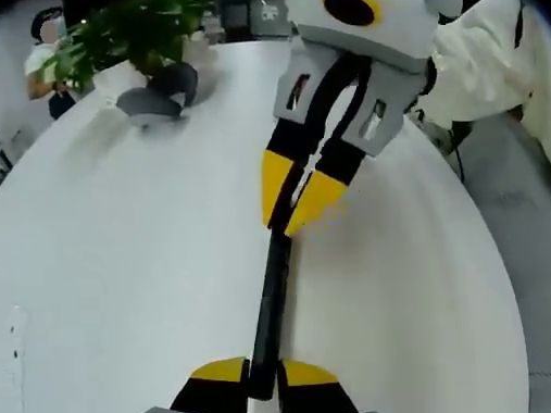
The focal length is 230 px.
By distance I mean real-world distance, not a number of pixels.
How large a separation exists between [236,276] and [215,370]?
9.6cm

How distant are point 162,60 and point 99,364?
1.558 ft

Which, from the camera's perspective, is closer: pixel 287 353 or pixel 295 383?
pixel 295 383

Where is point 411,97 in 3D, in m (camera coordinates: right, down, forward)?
(0.073, -0.063, 0.099)

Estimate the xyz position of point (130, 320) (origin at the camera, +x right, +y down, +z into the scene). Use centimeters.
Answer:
(-11.6, 8.6, 14.0)

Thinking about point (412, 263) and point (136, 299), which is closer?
point (136, 299)

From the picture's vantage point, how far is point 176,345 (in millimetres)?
131

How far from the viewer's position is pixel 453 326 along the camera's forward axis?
138mm

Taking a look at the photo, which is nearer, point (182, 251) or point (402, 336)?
point (402, 336)

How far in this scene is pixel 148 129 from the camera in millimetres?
339

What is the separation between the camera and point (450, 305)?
0.152 m

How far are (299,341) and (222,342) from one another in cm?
5.4

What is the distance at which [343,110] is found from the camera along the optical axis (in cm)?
38.5

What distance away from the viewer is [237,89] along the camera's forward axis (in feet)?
1.459

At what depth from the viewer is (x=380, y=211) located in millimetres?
222

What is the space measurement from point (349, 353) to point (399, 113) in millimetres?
156

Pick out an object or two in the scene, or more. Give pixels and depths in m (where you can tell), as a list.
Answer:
- potted plant (140,29)
- remote control (271,301): 0.122 m

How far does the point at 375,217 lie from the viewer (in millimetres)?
216
